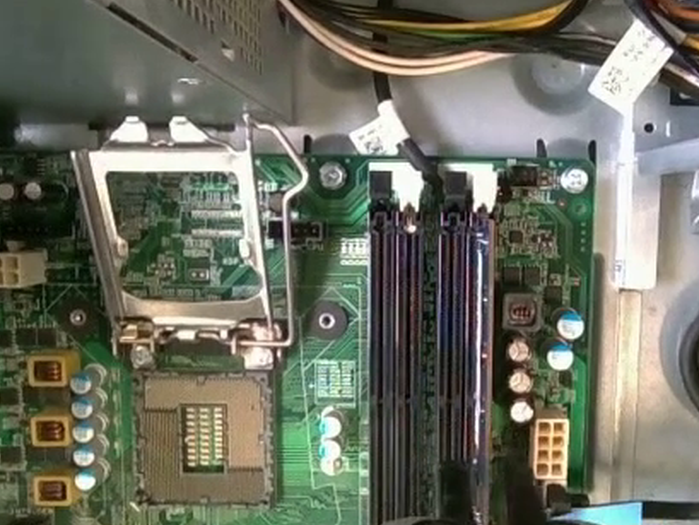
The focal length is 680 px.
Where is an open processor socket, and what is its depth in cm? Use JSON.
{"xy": [199, 436], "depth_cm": 20.7}
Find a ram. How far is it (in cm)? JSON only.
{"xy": [484, 371], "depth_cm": 19.1}
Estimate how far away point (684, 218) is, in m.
0.22
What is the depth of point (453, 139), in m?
0.21
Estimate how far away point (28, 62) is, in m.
0.12
